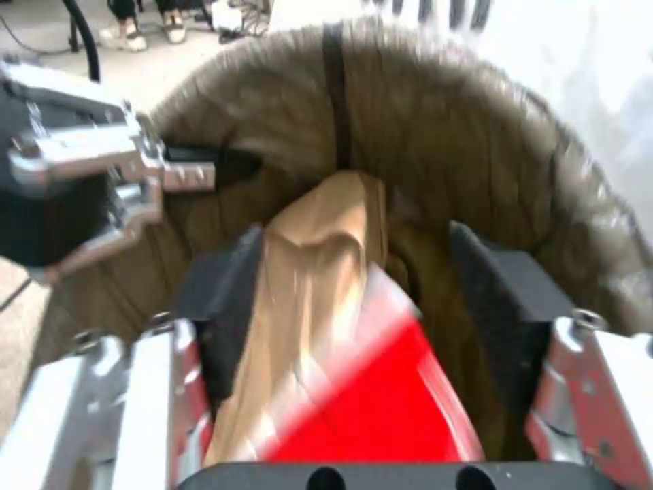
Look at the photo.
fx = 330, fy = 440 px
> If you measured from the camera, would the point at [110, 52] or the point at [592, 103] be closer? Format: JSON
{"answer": "point at [592, 103]"}
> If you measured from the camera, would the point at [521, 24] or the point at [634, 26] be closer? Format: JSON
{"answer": "point at [634, 26]"}
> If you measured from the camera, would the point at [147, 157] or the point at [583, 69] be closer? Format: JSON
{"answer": "point at [147, 157]"}
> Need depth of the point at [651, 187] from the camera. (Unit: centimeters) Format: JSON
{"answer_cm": 27.0}
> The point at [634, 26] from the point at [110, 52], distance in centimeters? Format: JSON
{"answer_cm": 176.7}
